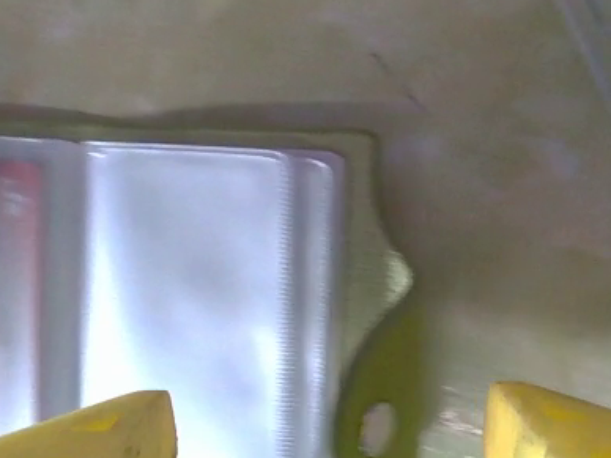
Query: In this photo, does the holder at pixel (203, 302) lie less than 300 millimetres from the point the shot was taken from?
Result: Yes.
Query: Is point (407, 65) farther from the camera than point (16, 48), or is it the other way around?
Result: Point (16, 48).
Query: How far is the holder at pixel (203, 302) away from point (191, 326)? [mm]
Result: 7 millimetres.
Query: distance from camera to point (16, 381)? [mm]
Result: 175 millimetres.
